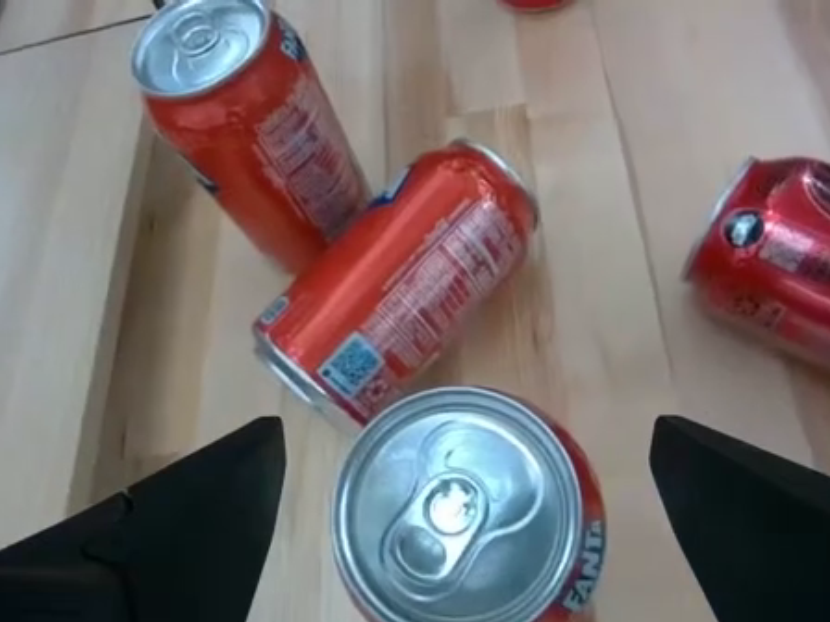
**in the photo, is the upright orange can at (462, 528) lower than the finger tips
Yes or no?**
yes

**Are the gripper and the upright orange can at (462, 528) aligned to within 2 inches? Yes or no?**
yes

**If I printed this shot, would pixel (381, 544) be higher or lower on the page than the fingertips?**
lower

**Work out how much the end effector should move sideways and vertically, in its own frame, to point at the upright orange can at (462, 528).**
right by 0.1 centimeters and down by 2.9 centimeters

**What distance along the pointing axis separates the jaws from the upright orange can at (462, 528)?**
1.4 centimeters

